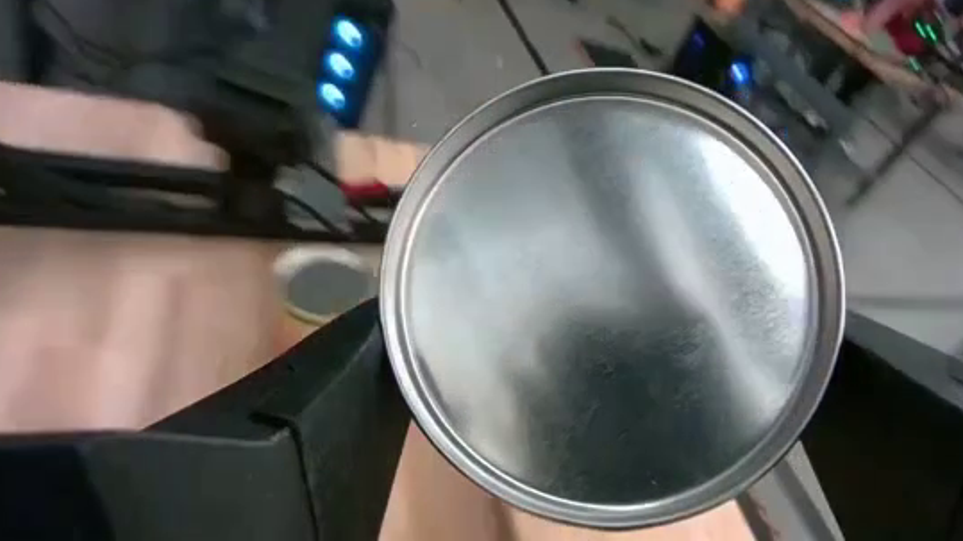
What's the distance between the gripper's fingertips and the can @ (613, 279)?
1.7 cm in a straight line.
